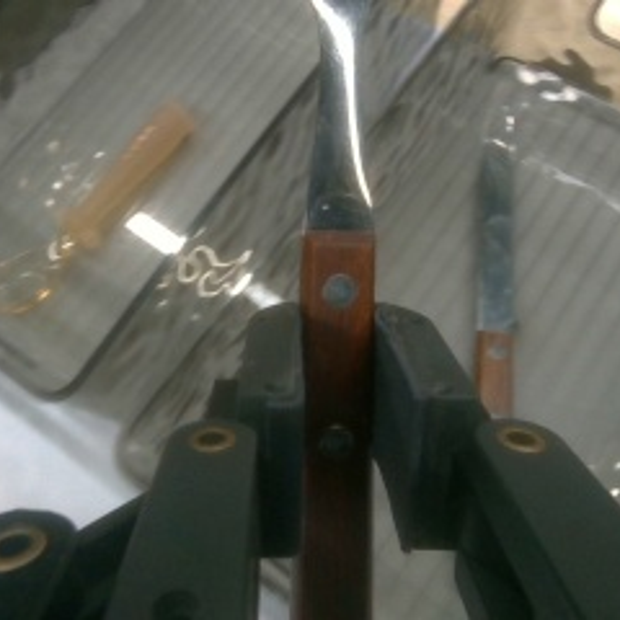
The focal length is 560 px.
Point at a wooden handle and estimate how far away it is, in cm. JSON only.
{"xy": [91, 220], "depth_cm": 25.8}
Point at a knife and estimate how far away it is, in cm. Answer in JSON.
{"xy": [494, 352], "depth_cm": 23.0}
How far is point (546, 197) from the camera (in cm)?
25.4
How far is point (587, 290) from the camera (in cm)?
23.8
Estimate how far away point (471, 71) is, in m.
0.256
